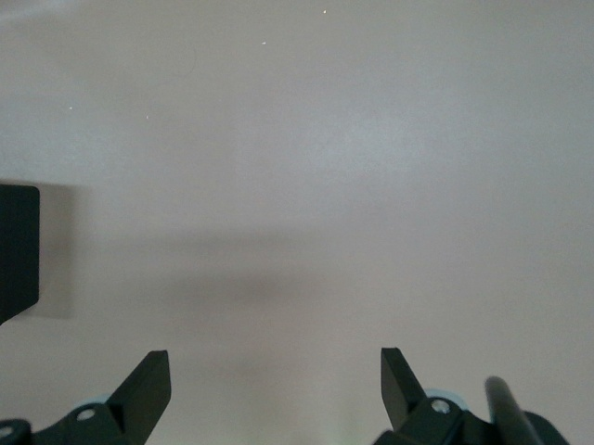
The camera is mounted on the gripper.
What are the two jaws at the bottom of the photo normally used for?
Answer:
Gripping and holding objects
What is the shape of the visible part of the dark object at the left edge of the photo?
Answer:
It is roughly rectangular, with a slanted lower edge.
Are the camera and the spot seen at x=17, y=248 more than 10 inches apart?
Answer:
Yes.
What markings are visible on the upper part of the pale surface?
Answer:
A few tiny white specks
